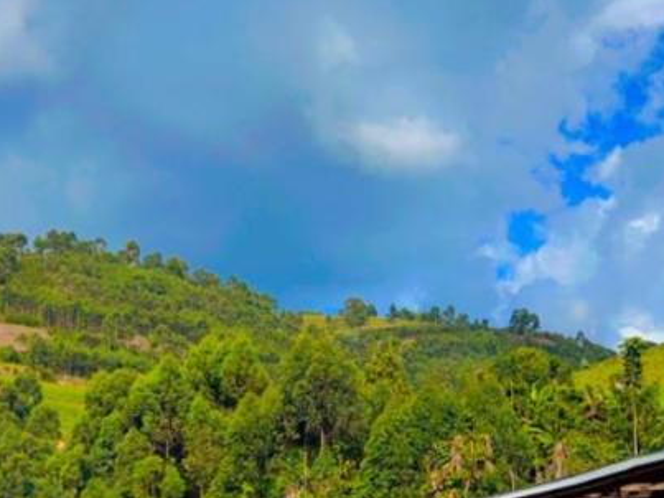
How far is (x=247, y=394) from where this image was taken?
76764 millimetres

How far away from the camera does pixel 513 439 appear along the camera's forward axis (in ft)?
185

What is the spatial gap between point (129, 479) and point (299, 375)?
9131 mm

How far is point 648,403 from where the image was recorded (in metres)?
56.6

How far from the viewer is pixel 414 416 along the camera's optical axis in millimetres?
61319

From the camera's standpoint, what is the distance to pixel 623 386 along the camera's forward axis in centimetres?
6076

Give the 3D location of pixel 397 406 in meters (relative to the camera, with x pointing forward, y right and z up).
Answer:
(65.32, 2.85, -6.75)

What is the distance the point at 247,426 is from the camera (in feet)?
236

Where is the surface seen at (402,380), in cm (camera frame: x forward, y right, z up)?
(7857, 369, -677)

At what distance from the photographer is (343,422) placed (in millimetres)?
72120

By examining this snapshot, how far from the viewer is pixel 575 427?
58957mm

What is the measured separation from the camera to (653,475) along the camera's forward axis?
32062 mm

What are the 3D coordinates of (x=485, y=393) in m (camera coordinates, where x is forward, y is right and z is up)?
(64.18, 6.50, -6.12)
